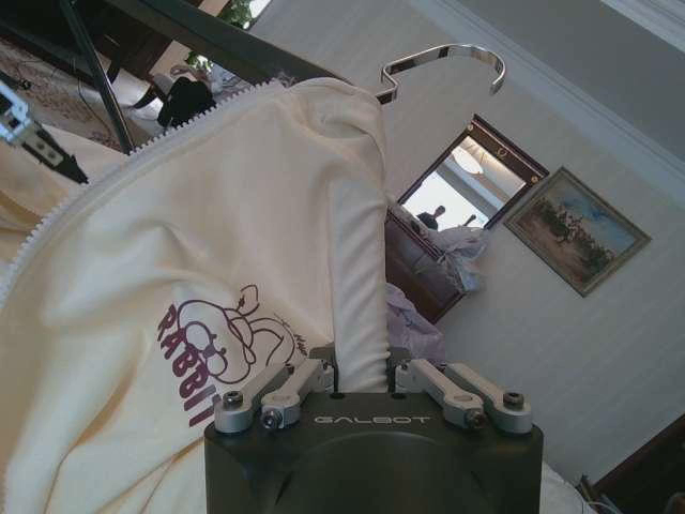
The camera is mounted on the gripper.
Input: How much distance lies between pixel <579, 206> and pixel <373, 25>, point to point? Use m. Answer in JSON.
Output: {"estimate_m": 2.36}
Input: Please tell me the depth of pixel <523, 224> as seen from the camera. Use m. Answer in JSON.
Output: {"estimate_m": 3.24}
Input: Give the depth of pixel <470, 182> relative to the camera. Use m. Answer in JSON.
Output: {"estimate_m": 3.36}
Input: Guess how far pixel <462, 278> is from the lens. Use m. Answer in JSON.
Output: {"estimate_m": 2.88}
Input: What's the 3D distance pixel <644, 368> to pixel <462, 278>? Use m. Answer in JSON.
Output: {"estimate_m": 1.46}
